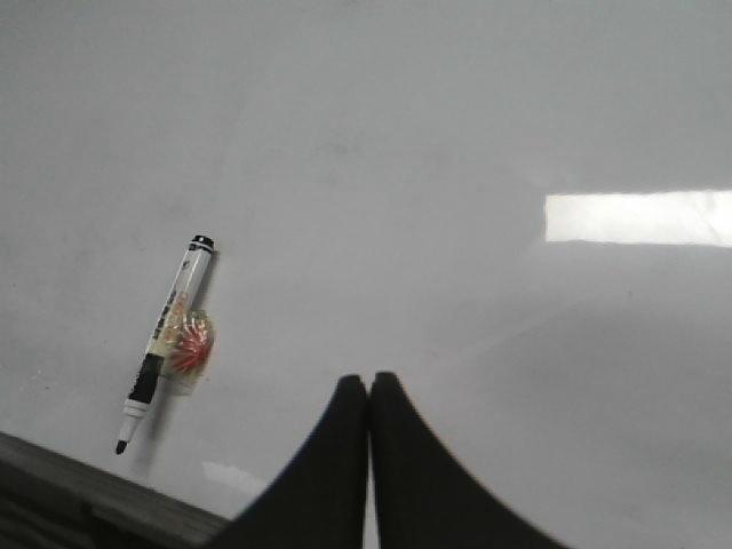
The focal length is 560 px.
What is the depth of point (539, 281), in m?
0.295
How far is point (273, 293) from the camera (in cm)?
35.3
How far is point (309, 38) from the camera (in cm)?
42.9
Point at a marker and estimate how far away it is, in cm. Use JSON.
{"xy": [195, 263], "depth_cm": 37.2}
